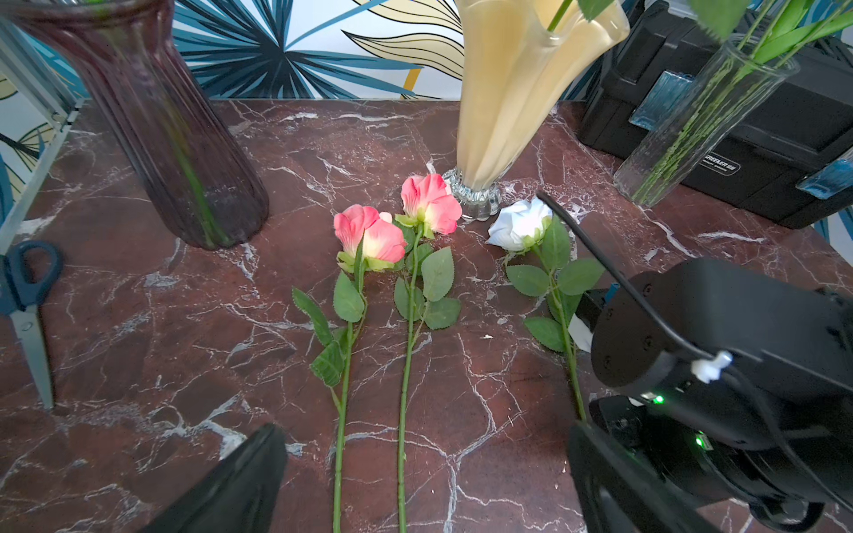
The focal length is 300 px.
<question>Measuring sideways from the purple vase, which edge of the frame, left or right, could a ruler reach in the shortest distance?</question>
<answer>Left</answer>
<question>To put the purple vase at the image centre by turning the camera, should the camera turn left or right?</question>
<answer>Left</answer>
